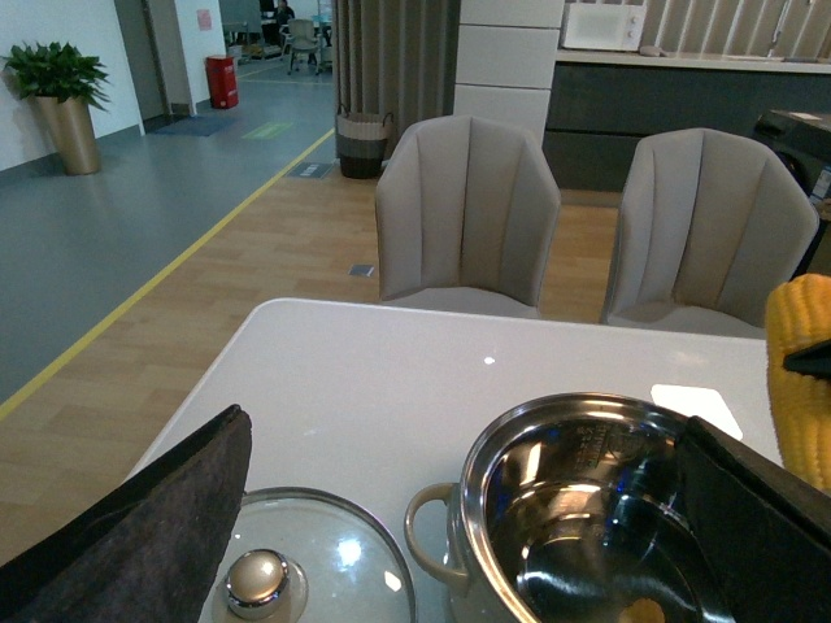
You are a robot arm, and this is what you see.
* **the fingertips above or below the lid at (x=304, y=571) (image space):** above
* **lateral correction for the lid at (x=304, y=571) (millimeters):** 102 left
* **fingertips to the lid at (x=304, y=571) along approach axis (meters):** 0.20
